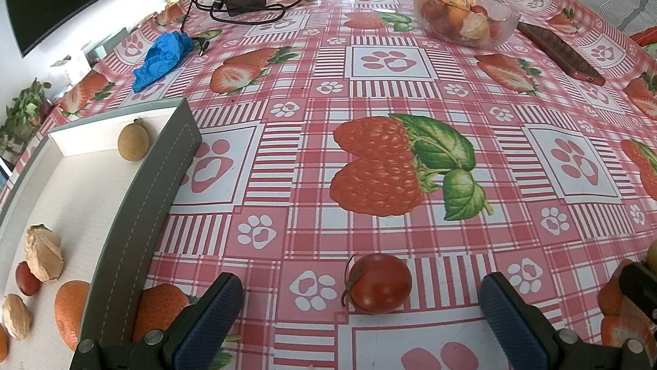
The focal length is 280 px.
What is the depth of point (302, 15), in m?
0.318
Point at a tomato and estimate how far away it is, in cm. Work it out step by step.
Location: (379, 282)
Edge pixels: (345, 283), (411, 283)
Size in pixels = 411 − 345 = 66 px
Actual size ≈ 2.5 cm
Distance from the camera = focal length × actual size / size in pixels = 280 × 2.5 / 66 = 10.6 cm
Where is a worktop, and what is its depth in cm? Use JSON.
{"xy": [460, 75], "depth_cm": 21.9}
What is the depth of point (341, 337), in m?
0.100
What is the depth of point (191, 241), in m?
0.124
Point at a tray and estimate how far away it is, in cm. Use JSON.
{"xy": [151, 204], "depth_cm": 11.5}
